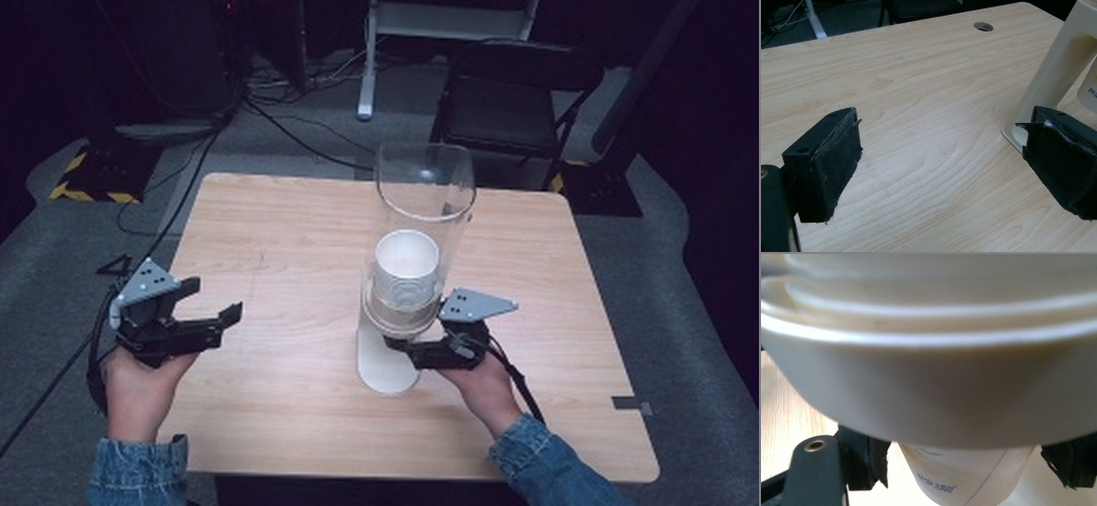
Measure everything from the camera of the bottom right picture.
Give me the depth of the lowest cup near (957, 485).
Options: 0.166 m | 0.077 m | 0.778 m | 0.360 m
0.077 m
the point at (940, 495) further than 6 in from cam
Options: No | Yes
No
